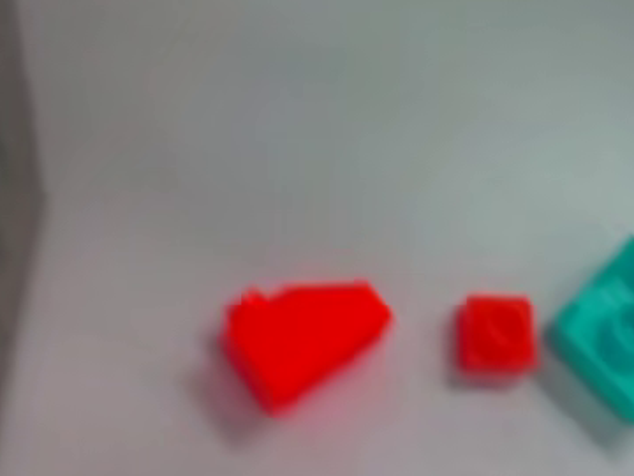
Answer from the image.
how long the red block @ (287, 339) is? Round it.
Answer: 3 cm.
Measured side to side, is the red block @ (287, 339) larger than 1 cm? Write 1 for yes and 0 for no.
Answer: 1
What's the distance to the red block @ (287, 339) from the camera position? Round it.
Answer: 23 cm.
